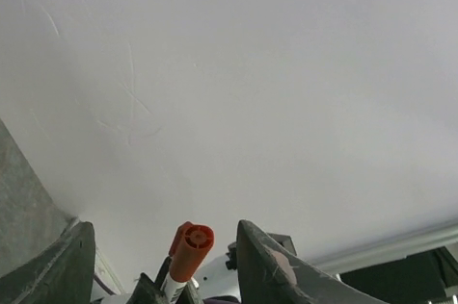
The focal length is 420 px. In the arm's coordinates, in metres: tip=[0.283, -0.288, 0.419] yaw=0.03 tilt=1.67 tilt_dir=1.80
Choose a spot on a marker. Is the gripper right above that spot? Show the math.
Marker: at (192, 243)
Spot straight below the gripper: left of the image
Gap right in the image ≈ 0.012 m
Gap up in the image ≈ 0.000 m
Image right, in the arm's axes = (cos(yaw), sin(yaw)) = (cos(0.03), sin(0.03)) = (1.000, 0.030)
Image up, in the arm's axes = (-sin(yaw), cos(yaw)) = (-0.030, 1.000)
Move = gap right × image right + gap up × image up = 0.012 × (1.000, 0.030) + 0.000 × (-0.030, 1.000) = (0.012, 0.000) m
New position = tip + move = (0.283, -0.288) + (0.012, 0.000) = (0.295, -0.288) m
Length of the move = √(0.012² + 0.000²) = 0.012 m
Lined up (within 0.02 m)? 0.012 < 0.02, so yes
